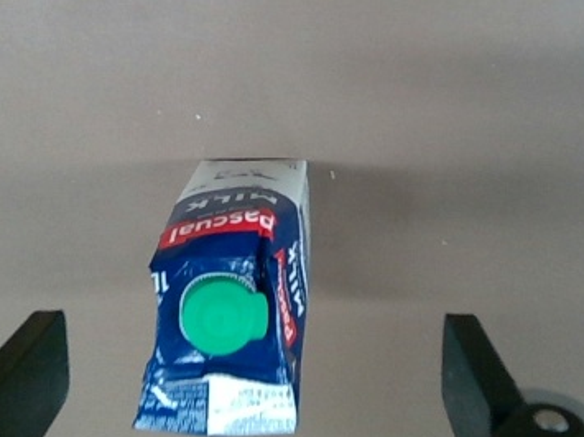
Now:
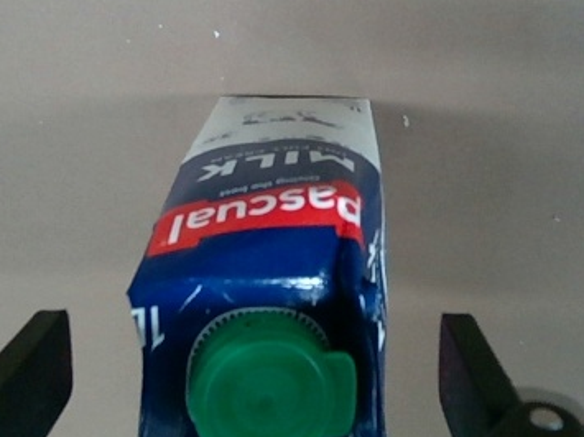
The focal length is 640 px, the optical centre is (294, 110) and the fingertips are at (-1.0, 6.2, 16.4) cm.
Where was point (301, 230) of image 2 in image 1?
[240, 233]
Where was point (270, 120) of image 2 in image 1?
[231, 176]
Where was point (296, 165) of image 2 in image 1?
[241, 200]
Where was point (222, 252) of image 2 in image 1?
[199, 245]
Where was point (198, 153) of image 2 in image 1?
[185, 197]
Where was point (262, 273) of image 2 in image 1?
[219, 255]
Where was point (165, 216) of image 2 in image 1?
[167, 229]
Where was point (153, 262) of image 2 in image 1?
[162, 251]
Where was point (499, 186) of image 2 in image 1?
[400, 220]
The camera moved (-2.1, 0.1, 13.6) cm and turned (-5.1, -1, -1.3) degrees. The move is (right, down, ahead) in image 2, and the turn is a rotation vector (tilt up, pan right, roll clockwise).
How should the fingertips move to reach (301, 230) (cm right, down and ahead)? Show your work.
Same point in image 1: (240, 233)
Lens distortion: small
With the camera's turn undone = (240, 233) rotated by (5.1, 1, 1.3) degrees = (250, 174)
Disparity in y = 174 − 230 = -56 px
Pixels from centre = 174 − 110 = 64 px
Depth = (focal length × move down − pixels from centre × move ahead) ÷ disparity = (640 × 0.1 − 64 × 13.6) ÷ (-56) = (64 − 870.4) ÷ (-56) = -806.4 ÷ (-56) = 14.4 cm
Right of the camera = (x − centre x) × depth ÷ focal length = (301 − 294) × 14.4 ÷ 640 = 0.2 cm
Down from the camera = (y − centre y) × depth ÷ focal length = (230 − 110) × 14.4 ÷ 640 = 2.7 cm
Offset = (right, down, depth) − fingertips = (0.2, 2.7, 14.4) − (-1.0, 6.2, 16.4) = (1.2, -3.5, -2.0) cm
Between the fingers? no
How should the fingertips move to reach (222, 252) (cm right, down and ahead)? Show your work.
Same point in image 1: (199, 245)
Lens distortion: small
With the camera's turn undone = (199, 245) rotated by (5.1, 1, 1.3) degrees = (209, 184)
Disparity in y = 184 − 252 = -68 px
Pixels from centre = 184 − 110 = 74 px
Depth = (focal length × move down − pixels from centre × move ahead) ÷ disparity = (640 × 0.1 − 74 × 13.6) ÷ (-68) = (64 − 1006.4) ÷ (-68) = -942.4 ÷ (-68) = 13.9 cm
Right of the camera = (x − centre x) × depth ÷ focal length = (222 − 294) × 13.9 ÷ 640 = -1.6 cm
Down from the camera = (y − centre y) × depth ÷ focal length = (252 − 110) × 13.9 ÷ 640 = 3.1 cm
Offset = (right, down, depth) − fingertips = (-1.6, 3.1, 13.9) − (-1.0, 6.2, 16.4) = (-0.6, -3.1, -2.5) cm
Between the fingers? no
